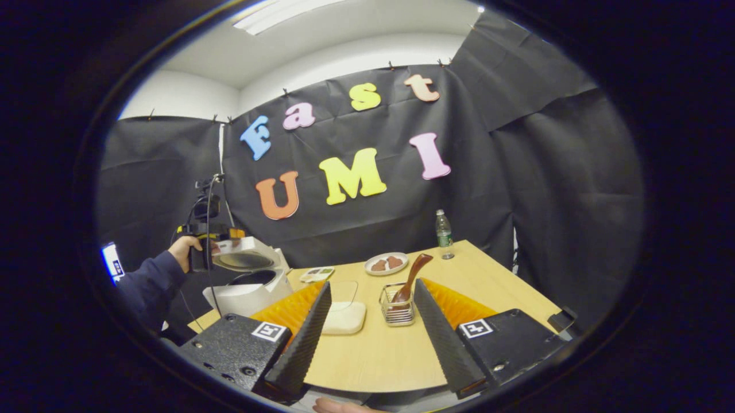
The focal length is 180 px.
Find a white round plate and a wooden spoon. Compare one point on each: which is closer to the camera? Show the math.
White round plate: pixel (399, 256), depth ≈ 83.9 cm
Wooden spoon: pixel (402, 296), depth ≈ 38.5 cm
Depths: 38.5 < 83.9
Answer: wooden spoon
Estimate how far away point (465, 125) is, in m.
0.895
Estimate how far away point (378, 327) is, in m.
0.382
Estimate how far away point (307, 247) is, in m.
1.036
